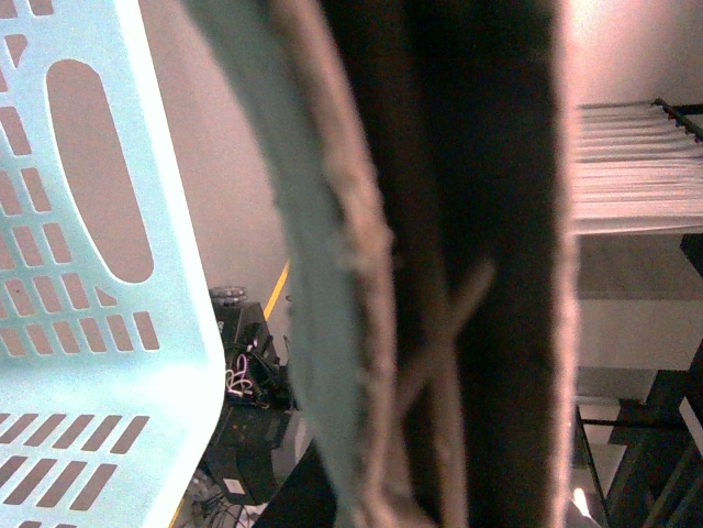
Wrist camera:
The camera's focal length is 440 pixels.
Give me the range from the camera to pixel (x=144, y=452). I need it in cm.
about 21.4 centimetres

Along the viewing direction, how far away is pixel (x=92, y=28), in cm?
about 17.9 centimetres

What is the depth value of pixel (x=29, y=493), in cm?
about 20.8 centimetres

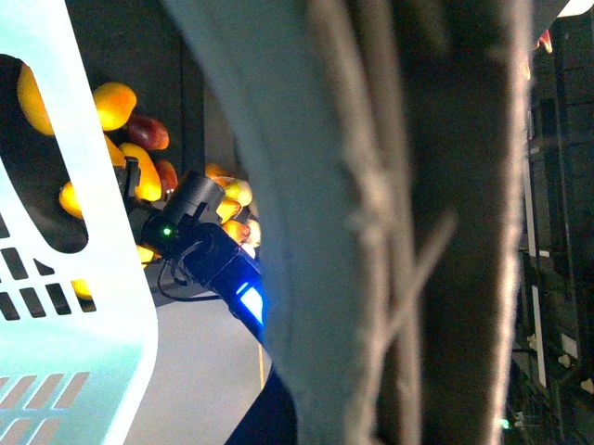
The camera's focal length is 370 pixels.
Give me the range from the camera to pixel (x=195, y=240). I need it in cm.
about 44.5 centimetres

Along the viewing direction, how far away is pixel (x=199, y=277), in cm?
about 43.0 centimetres

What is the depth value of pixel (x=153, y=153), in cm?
about 69.3 centimetres

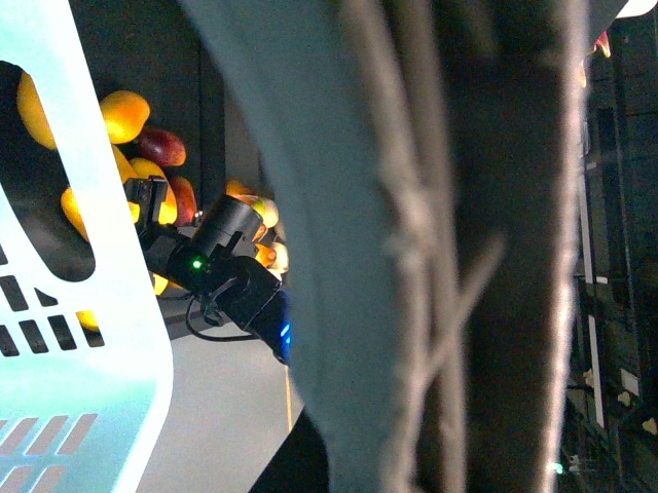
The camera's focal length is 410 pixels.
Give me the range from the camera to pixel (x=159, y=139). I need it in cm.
about 60.8 centimetres

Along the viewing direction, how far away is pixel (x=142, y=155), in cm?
about 60.2 centimetres

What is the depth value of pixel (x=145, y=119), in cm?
about 58.9 centimetres

